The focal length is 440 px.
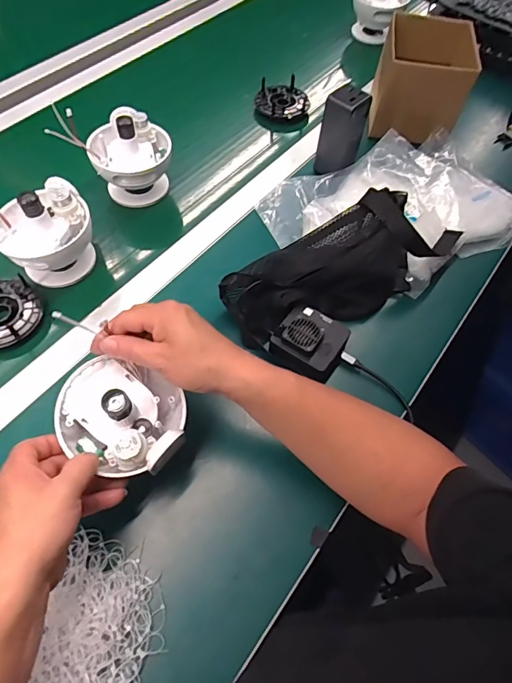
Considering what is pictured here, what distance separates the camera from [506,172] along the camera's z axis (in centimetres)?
70.3

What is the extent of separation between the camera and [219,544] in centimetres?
43.9

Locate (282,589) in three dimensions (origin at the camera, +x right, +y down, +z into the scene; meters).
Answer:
(0.026, 0.239, 0.421)

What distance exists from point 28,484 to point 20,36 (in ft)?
5.61

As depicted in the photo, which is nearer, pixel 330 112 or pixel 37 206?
pixel 37 206

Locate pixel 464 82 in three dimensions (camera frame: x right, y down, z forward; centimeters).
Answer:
(29.9, -37.1, 62.4)

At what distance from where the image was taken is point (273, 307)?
53.4 centimetres

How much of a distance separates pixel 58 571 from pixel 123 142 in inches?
21.13

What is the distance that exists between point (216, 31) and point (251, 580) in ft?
3.48

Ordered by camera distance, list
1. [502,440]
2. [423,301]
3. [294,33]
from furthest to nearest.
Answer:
1. [502,440]
2. [294,33]
3. [423,301]

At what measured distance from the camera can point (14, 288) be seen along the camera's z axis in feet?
1.83

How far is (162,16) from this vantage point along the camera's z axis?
936 mm

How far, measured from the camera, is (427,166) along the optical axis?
677mm

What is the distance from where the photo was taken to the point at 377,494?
1.247 feet

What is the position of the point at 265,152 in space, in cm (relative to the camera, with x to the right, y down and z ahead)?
(1.6, -32.7, 75.4)

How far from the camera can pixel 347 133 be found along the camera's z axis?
617 mm

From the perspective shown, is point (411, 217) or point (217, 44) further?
point (217, 44)

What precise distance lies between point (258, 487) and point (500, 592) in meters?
0.25

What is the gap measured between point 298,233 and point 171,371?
339 mm

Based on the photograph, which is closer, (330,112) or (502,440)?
(330,112)

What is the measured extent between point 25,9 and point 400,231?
161.7cm

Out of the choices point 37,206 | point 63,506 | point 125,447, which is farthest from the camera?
point 37,206

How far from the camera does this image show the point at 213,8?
3.077 ft
